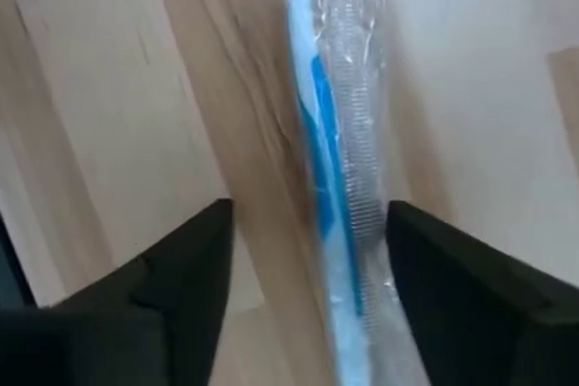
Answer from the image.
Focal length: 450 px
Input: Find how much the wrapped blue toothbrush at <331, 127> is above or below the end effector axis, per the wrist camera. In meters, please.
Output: Move 0.02 m up.
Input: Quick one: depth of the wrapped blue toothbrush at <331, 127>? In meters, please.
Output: Approximately 0.10 m.
